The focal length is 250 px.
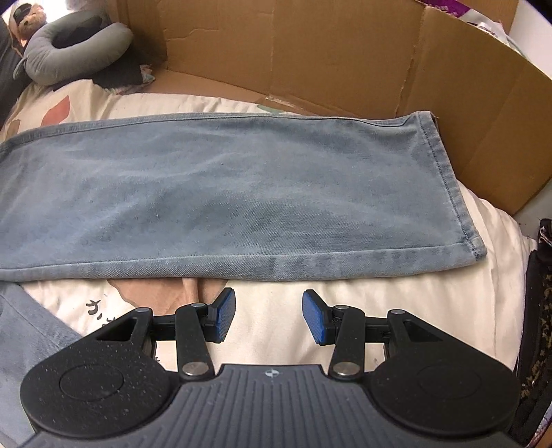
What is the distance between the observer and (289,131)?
0.294m

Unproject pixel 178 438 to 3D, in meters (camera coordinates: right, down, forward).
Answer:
(-0.018, 0.037, 0.034)

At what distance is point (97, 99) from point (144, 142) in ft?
0.701

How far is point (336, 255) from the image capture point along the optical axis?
21.6 centimetres

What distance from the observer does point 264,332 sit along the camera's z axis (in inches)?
7.54

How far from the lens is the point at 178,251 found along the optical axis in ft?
0.704

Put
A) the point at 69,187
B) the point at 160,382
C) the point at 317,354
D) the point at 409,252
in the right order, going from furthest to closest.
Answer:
the point at 69,187, the point at 409,252, the point at 317,354, the point at 160,382

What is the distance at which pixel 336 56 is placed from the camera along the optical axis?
0.264 metres

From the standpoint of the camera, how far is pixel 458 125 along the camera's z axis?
22.7cm

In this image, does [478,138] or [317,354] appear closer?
[317,354]

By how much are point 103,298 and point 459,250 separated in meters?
0.349

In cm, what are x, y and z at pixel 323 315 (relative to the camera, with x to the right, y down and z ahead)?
(2.0, 3.1, 9.9)

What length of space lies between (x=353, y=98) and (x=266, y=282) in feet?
0.881

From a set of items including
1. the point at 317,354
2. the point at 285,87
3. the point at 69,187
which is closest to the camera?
the point at 317,354

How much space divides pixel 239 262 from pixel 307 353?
0.093m

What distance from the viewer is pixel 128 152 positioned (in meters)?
0.276

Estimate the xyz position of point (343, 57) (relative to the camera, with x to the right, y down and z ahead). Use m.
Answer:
(0.089, -0.233, 0.260)

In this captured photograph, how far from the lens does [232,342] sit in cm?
18.7

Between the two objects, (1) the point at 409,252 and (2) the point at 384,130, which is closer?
(1) the point at 409,252

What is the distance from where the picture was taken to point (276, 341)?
0.188 m

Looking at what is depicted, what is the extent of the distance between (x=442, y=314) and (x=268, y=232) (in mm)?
182

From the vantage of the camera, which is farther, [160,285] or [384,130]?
[384,130]

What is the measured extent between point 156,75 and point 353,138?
47.1cm
